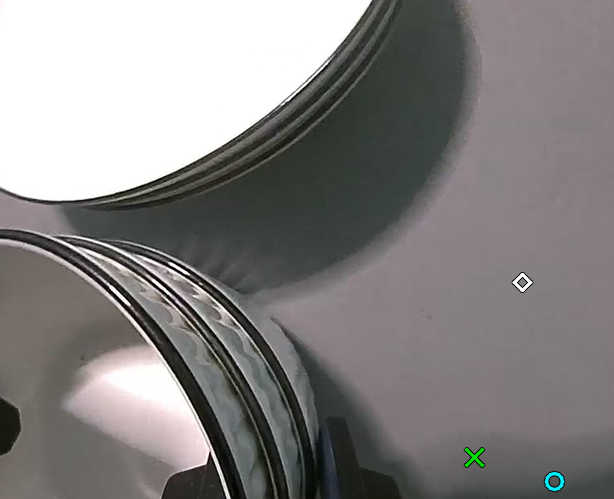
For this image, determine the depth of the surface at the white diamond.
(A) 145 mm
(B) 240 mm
(A) 145 mm
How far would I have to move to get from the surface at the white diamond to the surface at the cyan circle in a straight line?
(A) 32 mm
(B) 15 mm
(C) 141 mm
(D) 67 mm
(D) 67 mm
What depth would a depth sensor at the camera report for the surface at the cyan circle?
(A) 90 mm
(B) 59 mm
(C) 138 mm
(C) 138 mm
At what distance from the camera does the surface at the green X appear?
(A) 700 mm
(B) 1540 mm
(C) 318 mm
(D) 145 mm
(D) 145 mm
